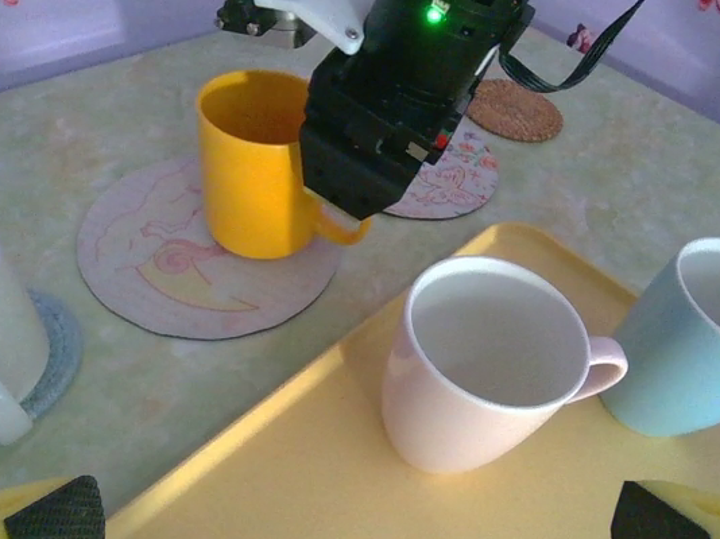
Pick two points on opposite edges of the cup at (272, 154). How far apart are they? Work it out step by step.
Real span ≈ 11.6 cm
Edges: (255, 70), (293, 252)
Span in pixels = √((293 − 255)² + (252 − 70)²) = 186 px
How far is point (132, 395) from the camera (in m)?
0.292
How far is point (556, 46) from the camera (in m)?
0.665
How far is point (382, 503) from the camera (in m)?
0.273
